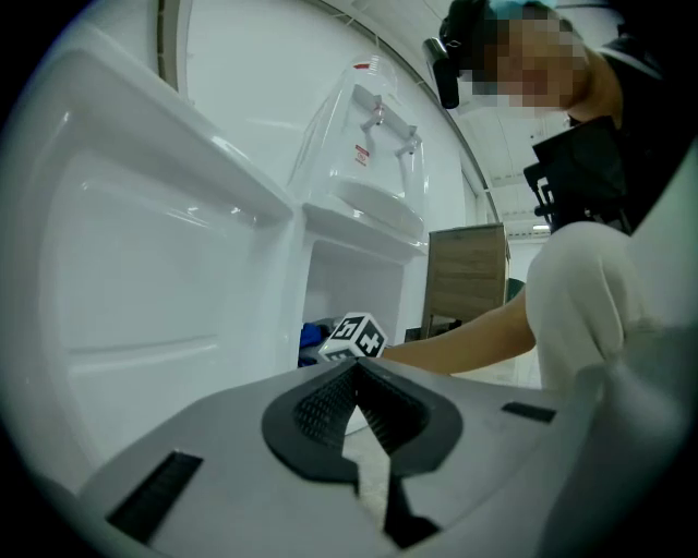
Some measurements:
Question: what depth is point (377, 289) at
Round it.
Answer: 0.41 m or so.

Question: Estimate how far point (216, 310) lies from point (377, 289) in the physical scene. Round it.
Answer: My estimate is 0.34 m.

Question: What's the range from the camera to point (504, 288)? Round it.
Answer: Point (504, 288) sits about 0.64 m away.

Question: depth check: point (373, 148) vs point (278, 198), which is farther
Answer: The more distant is point (373, 148).

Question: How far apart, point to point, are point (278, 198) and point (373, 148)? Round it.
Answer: They're about 0.27 m apart.

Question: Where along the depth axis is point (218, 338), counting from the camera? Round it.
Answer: It's 0.16 m away.

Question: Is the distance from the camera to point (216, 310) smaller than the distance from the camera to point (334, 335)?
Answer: yes

